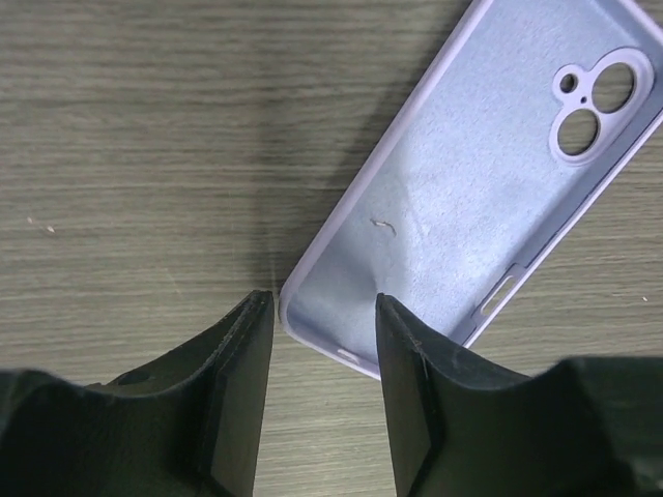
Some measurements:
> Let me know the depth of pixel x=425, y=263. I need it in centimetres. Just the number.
15.6
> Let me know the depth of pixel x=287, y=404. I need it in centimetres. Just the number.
17.9
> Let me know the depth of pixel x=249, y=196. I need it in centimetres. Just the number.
14.1
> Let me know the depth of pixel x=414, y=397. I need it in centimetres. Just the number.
8.6
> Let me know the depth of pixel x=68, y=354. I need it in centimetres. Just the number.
15.7
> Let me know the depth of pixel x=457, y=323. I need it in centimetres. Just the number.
17.0
